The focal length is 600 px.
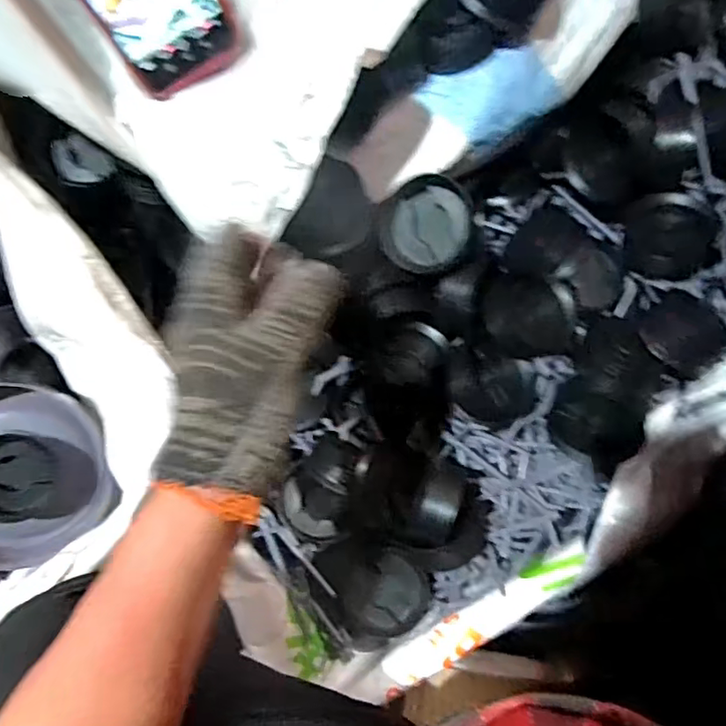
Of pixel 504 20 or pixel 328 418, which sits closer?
pixel 504 20

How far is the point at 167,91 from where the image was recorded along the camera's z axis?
431 millimetres

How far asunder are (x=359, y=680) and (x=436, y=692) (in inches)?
2.87

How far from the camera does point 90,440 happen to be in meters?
0.541

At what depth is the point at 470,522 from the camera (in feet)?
1.677

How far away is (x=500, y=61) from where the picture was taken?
490 mm

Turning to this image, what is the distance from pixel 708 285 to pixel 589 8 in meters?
0.248

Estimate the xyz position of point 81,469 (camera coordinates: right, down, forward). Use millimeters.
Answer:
(-252, 97, 529)

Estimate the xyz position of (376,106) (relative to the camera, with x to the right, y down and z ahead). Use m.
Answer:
(0.011, -0.195, 0.481)

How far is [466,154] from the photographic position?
1.657ft

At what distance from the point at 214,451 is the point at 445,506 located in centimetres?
26.7

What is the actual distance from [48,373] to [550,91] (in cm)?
51.9

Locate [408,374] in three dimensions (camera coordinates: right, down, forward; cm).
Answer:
(4.1, 1.3, 54.2)

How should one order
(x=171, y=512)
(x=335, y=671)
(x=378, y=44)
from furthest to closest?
(x=335, y=671), (x=378, y=44), (x=171, y=512)

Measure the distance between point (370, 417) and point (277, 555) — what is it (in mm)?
147

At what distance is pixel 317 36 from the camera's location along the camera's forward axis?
17.19 inches

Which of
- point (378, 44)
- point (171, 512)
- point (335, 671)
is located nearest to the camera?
point (171, 512)

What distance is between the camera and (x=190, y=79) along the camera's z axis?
1.417ft

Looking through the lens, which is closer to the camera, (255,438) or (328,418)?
(255,438)

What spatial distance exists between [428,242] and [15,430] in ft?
1.254

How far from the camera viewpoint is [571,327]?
517 millimetres

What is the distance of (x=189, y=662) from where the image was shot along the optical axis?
0.889 feet

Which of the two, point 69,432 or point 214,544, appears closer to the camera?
point 214,544
